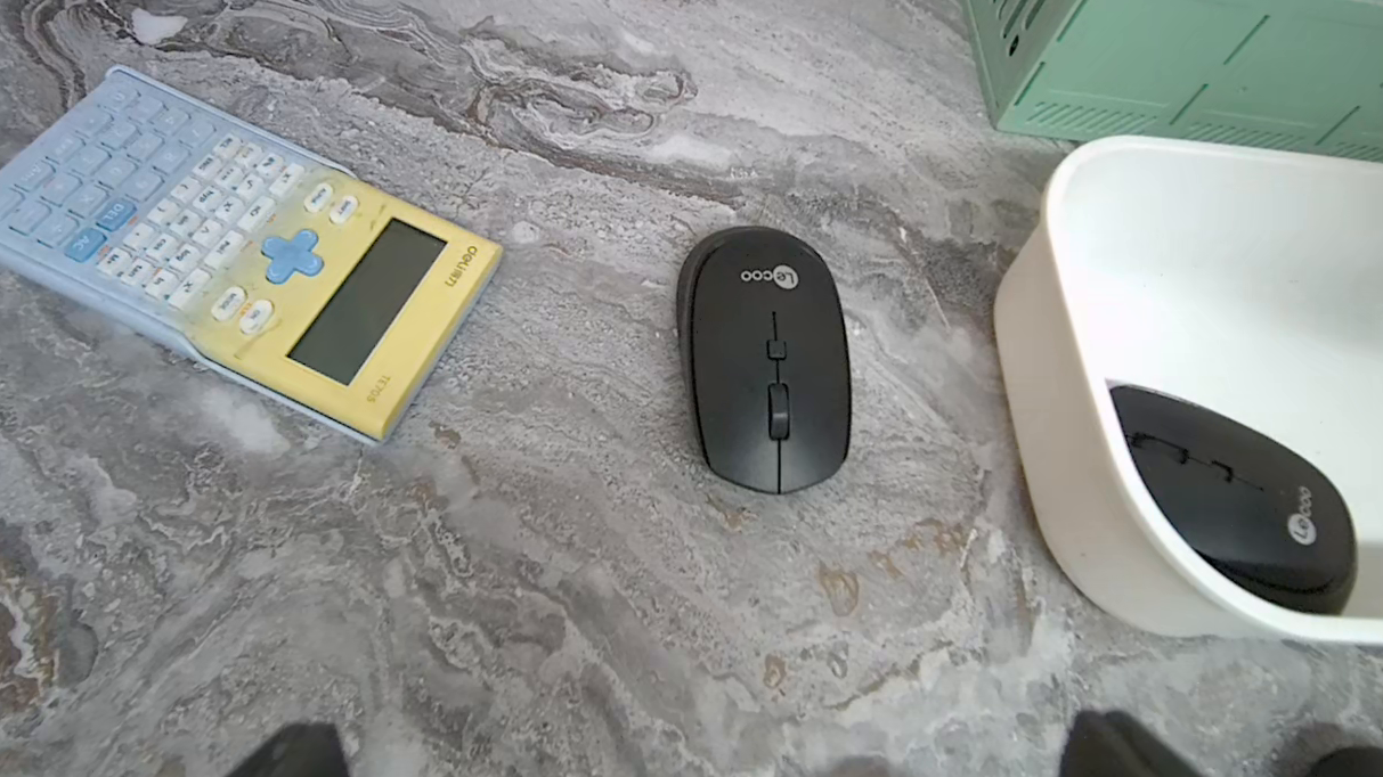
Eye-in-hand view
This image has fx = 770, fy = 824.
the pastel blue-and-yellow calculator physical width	8 centimeters.
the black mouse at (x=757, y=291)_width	6 centimeters.
